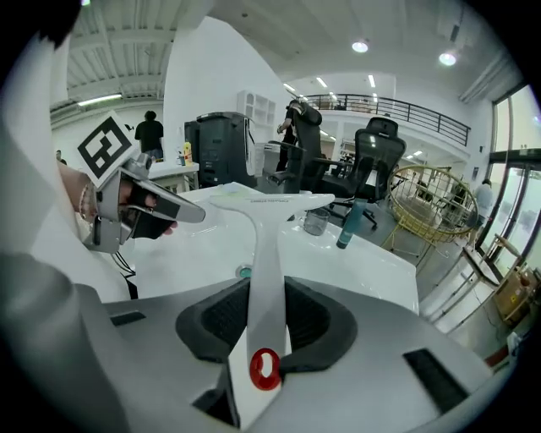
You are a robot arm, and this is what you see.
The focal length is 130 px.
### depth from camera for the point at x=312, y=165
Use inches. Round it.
44 in

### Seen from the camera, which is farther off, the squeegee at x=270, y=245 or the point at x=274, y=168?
the point at x=274, y=168

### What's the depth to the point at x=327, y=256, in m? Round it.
0.23 m

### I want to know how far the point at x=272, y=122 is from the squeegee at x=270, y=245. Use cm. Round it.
361 cm

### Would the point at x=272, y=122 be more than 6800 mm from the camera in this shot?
no

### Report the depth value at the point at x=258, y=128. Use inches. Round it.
102 in

